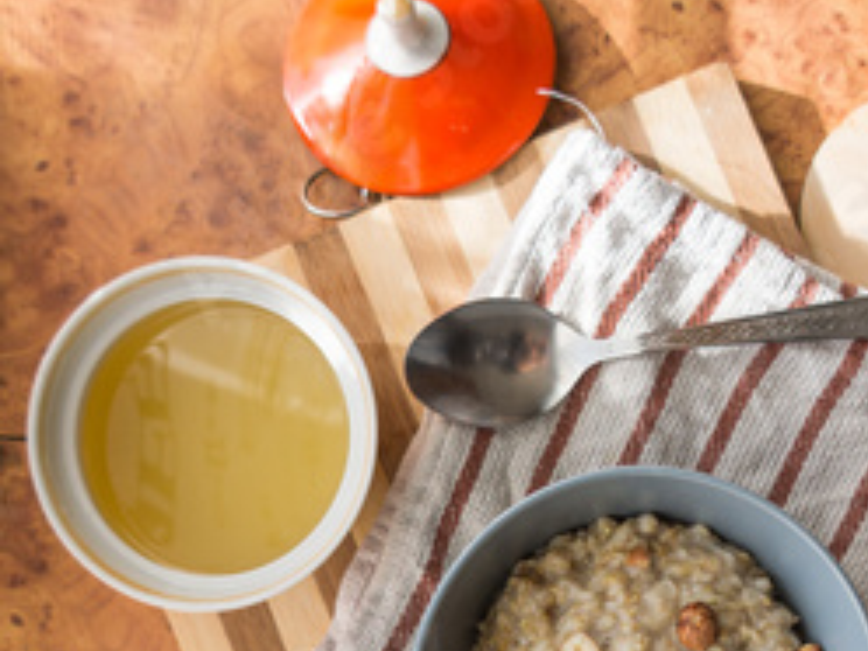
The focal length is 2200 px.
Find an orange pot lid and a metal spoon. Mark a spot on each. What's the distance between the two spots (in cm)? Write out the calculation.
Orange pot lid: pixel (418, 68), depth ≈ 81.1 cm
Metal spoon: pixel (554, 355), depth ≈ 79.6 cm
Offset in the image plane ≈ 11.9 cm
Depth offset = 81.1 - 79.6 = 1.5 cm
Straight-line distance = sqrt(offset in the image plane^2 + depth offset^2) = sqrt(11.9^2 + 1.5^2) = 12.0 cm
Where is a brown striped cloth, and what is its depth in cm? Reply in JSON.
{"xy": [757, 425], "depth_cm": 80.2}
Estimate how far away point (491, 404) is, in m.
0.794
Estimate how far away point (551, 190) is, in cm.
80.5
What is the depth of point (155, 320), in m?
0.797
